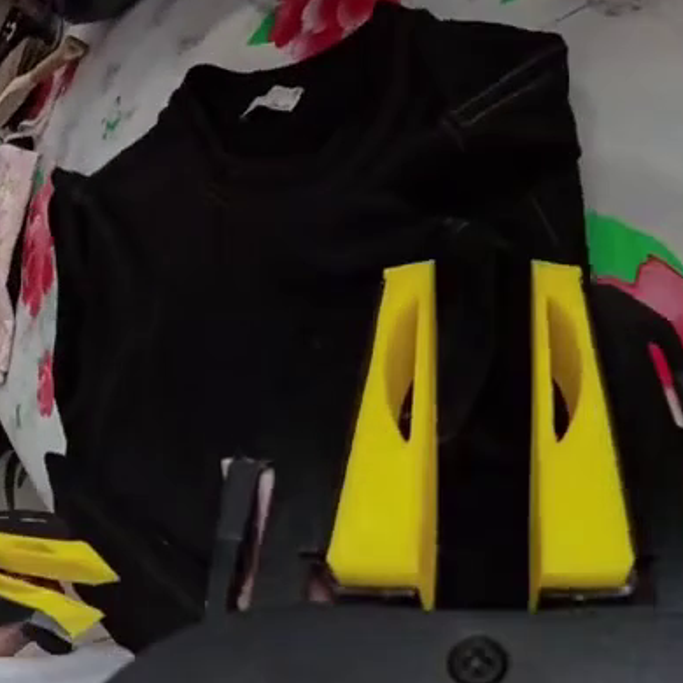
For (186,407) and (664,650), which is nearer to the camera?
(664,650)

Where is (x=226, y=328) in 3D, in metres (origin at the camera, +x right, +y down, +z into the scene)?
(-0.068, -0.007, 0.291)

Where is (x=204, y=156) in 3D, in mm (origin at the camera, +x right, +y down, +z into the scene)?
(-97, -120, 316)

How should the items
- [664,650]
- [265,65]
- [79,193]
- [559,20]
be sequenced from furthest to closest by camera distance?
[79,193] → [265,65] → [559,20] → [664,650]

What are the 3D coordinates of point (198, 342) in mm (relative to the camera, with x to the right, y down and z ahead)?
(-90, 2, 309)

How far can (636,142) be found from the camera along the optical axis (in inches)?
6.20

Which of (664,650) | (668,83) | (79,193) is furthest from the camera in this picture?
(79,193)

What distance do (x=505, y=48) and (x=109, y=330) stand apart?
35.7 centimetres

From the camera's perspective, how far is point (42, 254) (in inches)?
23.15

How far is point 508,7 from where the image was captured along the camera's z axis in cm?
19.7

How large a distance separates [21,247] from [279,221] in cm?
61.0

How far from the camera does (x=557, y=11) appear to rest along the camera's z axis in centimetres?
18.0

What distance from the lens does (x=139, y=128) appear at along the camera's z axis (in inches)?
17.13

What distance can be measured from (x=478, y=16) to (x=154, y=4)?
17.92 inches

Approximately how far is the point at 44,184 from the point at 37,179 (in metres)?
0.048

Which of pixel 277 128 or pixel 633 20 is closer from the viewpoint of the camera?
pixel 633 20

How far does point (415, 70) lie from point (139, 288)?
0.255 m

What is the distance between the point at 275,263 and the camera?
0.261 m

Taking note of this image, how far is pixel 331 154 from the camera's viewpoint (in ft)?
0.809

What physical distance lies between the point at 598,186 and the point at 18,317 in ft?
2.462

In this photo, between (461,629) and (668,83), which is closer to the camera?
(461,629)

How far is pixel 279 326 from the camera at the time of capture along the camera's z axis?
10.38 inches

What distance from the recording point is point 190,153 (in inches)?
12.95
